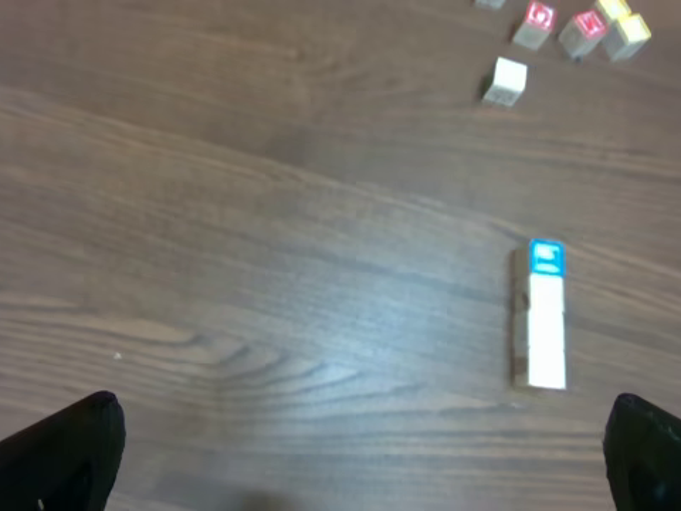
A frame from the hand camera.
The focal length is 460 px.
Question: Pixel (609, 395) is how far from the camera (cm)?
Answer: 38.8 centimeters

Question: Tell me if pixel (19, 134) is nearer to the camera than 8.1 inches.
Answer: no

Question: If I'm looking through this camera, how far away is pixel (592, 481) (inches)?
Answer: 14.4 inches

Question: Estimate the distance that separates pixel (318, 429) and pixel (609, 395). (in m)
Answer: 0.252 meters

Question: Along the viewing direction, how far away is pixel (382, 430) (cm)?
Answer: 35.9 centimeters

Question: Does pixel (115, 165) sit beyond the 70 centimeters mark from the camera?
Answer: no

